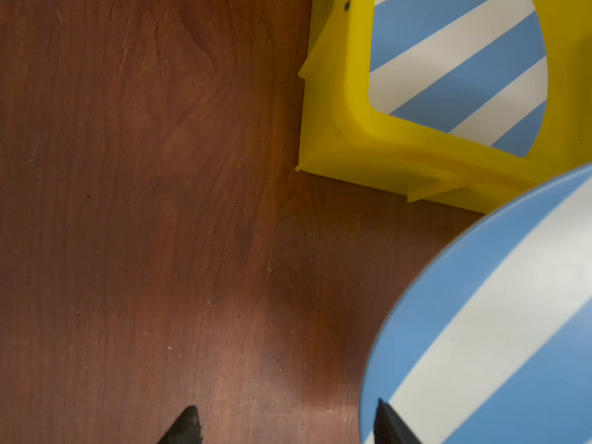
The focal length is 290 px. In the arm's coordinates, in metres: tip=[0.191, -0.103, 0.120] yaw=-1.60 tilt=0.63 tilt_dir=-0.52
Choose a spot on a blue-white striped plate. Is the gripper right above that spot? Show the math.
Blue-white striped plate: at (542, 361)
Where the gripper would land: (231, 343)
Offset right in the picture ~ 0.117 m
Offset up in the picture ~ 0.007 m (measured parallel to the ground, though from here the point appears below the landing spot)
Picture right, in the arm's axes = (cos(yaw), sin(yaw)) = (cos(-1.60), sin(-1.60)) = (-0.029, -1.000)
Picture up, in the arm's axes = (-sin(yaw), cos(yaw)) = (1.000, -0.029)
Move = offset right * picture right + offset up * picture up = 0.117 * (-0.029, -1.000) + 0.007 * (1.000, -0.029) = (0.004, -0.117) m
Target = tip + move = (0.191, -0.103) + (0.004, -0.117) = (0.195, -0.220) m
Length of the move = sqrt(0.004**2 + (-0.117)**2) = 0.117 m
Lined up (within 0.02 m)? 0.117 >= 0.02, so no
